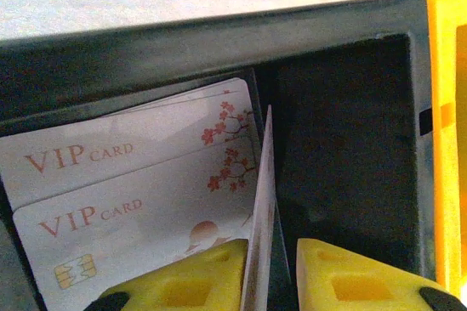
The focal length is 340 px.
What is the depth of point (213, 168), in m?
0.133
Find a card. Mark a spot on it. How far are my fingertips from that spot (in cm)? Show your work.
Where the fingertips would meet: at (273, 255), depth ≈ 9.4 cm
Card: at (44, 163), depth ≈ 10.1 cm
Ahead = object depth - fingertip depth = 10.1 - 9.4 = 0.7 cm
Right of the fingertips ≈ -6.9 cm
Down from the fingertips ≈ -2.5 cm
Distance = √(ahead² + right² + down²) = √(0.7² + (-6.9)² + (-2.5)²) = 7.4 cm
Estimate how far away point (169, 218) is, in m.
0.125
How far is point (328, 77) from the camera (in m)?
0.110
